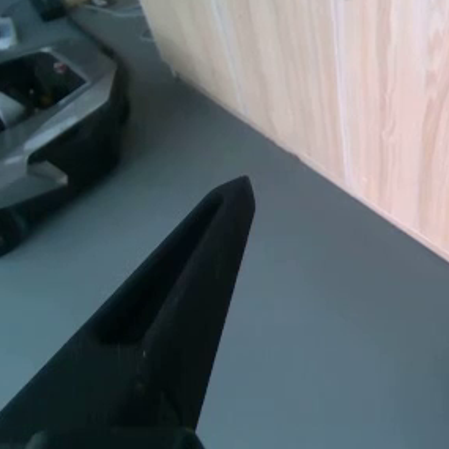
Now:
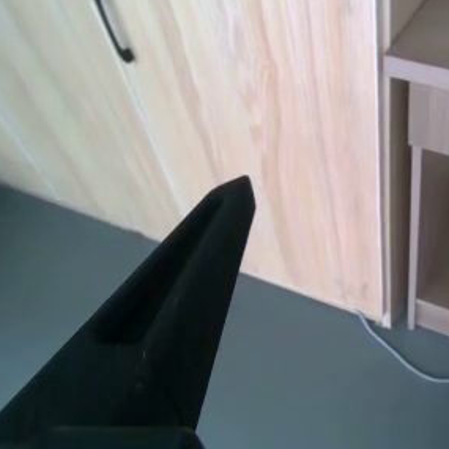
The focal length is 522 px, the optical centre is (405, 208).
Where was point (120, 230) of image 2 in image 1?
[283, 151]
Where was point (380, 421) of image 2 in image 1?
out of view
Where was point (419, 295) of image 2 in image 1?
out of view
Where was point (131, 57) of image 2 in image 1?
out of view
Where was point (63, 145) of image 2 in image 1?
[263, 65]
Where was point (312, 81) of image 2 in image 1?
out of view
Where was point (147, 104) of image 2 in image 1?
[344, 38]
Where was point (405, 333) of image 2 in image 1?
out of view
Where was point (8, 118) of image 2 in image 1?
[227, 35]
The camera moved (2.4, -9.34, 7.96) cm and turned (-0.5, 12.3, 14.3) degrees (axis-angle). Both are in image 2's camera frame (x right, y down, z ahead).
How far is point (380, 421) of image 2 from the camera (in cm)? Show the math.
Same point in image 1: out of view, so can't triangulate
Estimated depth ≈ 98.1 cm
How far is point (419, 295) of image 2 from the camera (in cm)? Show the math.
Same point in image 1: out of view, so can't triangulate
Estimated depth ≈ 102.1 cm
